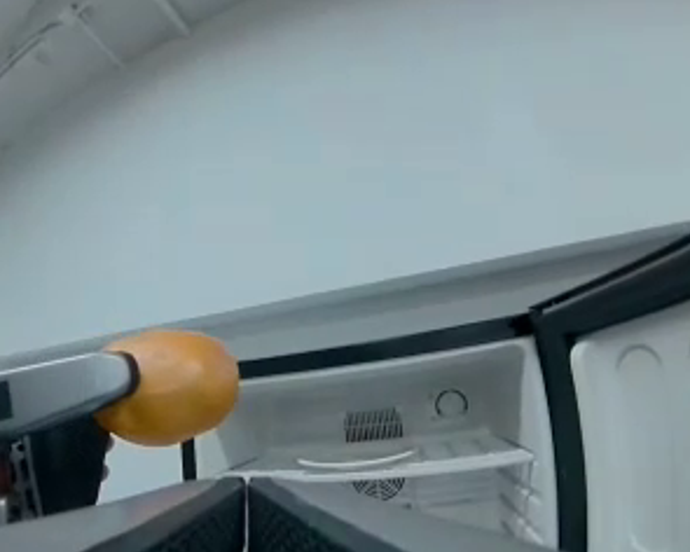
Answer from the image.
1. Is the orange at (169, 387) further back in the scene than the open black mini fridge at (410, 424)?
Nope
2. What is the distance between the camera and the spot at (22, 461)?
14.0 cm
3. Estimate, in the real 3D scene, the distance from the open black mini fridge at (410, 424) to the orange at (169, 387).
44.8 cm
